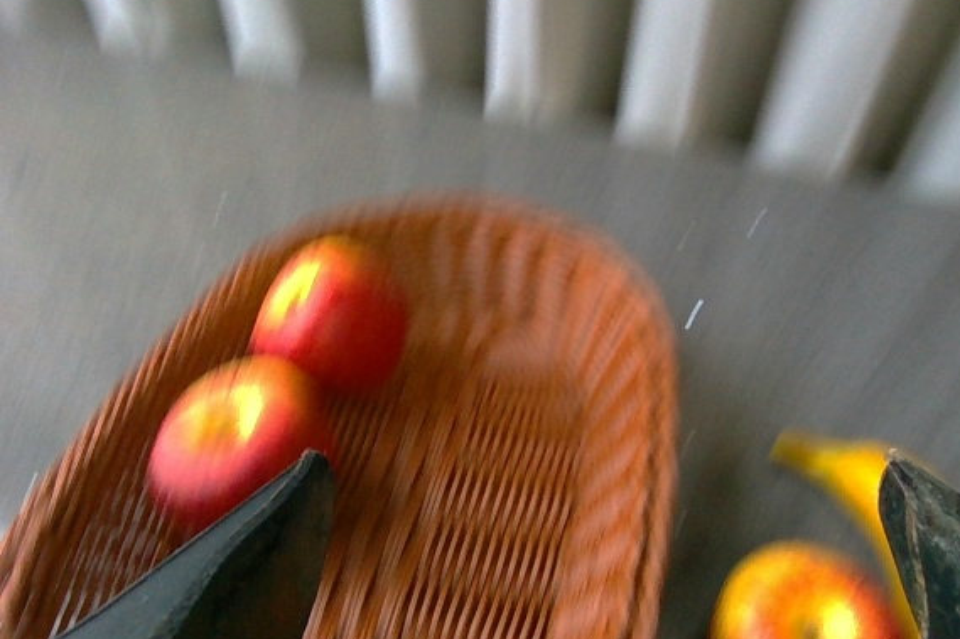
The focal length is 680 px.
Between the yellow banana at (x=846, y=467) and the red apple at (x=334, y=307), which sits closer to the tool tip?

the red apple

State the lateral offset of the wicker basket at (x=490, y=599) with respect to the gripper tips. I need it in cm.

2.9 centimetres left

What is the depth value of the wicker basket in cm?

28.7 centimetres

